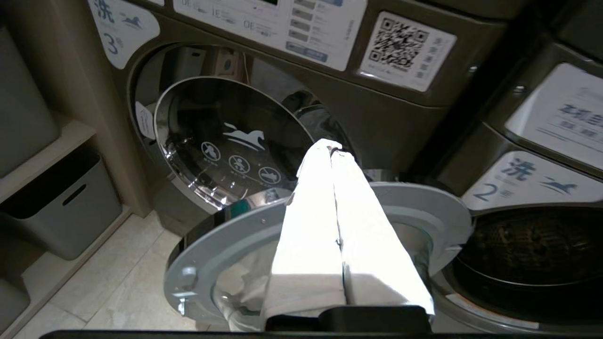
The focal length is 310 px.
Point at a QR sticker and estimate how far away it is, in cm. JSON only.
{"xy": [409, 47], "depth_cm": 39.0}
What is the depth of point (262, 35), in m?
0.446
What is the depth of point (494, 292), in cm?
84.2
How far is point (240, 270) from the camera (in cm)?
45.0
